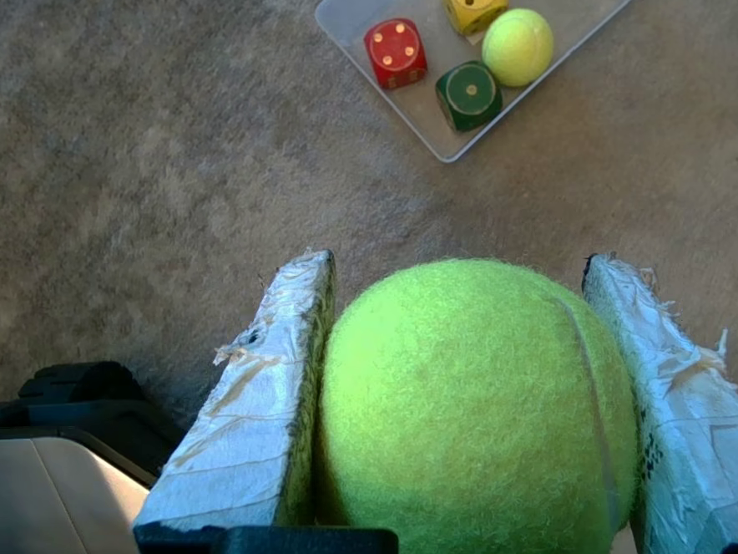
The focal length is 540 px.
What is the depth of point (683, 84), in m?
0.539
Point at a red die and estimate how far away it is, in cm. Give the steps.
Pixel: (396, 53)
Edge pixels: (370, 61), (423, 45)
Size in pixels = √((423 − 370)² + (61 − 45)²) = 55 px
Real size ≈ 5.2 cm
Depth = focal length × real size ÷ size in pixels = 540 × 5.2 ÷ 55 = 51.1 cm
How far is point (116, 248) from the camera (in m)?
0.568
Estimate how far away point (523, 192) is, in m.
0.552
